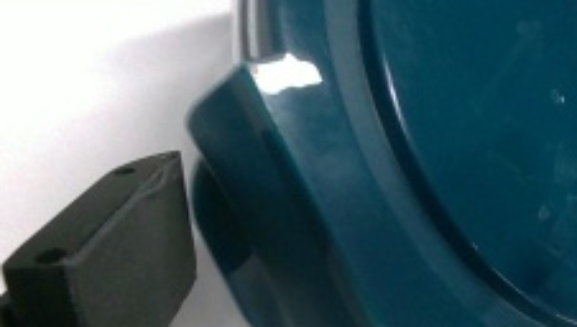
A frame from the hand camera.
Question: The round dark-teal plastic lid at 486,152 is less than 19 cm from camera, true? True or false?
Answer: True

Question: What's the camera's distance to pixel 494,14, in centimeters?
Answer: Around 12.8 cm.

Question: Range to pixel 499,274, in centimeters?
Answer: It's about 9.3 cm away.

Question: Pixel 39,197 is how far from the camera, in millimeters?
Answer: Estimated at 129 mm.

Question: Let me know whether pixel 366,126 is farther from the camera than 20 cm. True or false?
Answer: False

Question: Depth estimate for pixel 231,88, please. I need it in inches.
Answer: The depth is 3.4 in.

